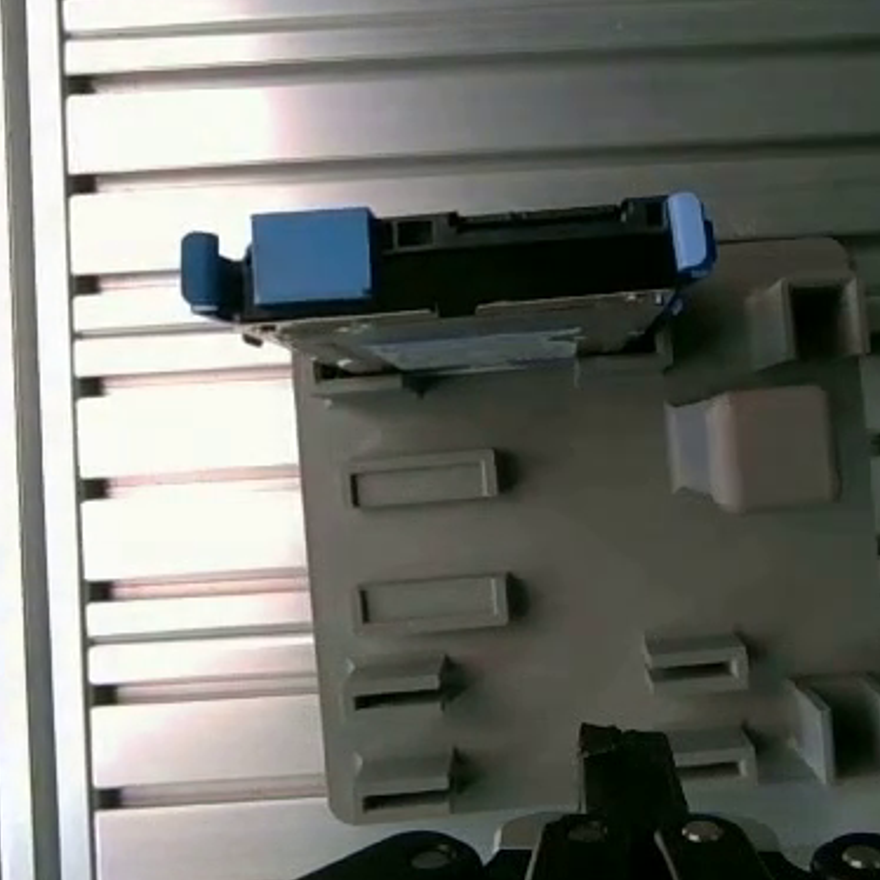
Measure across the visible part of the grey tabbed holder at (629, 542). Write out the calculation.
True span ~ 21.7 cm
Edge pixels: (308, 552), (871, 507)
Apparent span = sqrt((871 - 308)**2 + (552 - 507)**2) = 565 px
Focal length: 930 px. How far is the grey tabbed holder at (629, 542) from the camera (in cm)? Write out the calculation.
Depth = focal length * true span / apparent span = 930 * 21.7 / 565 = 35.7 cm
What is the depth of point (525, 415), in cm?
35.6
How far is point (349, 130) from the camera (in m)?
0.37
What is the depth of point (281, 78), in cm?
36.6
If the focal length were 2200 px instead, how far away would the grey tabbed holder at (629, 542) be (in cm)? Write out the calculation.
Depth = focal length * true span / apparent span = 2200 * 21.7 / 565 = 84.5 cm
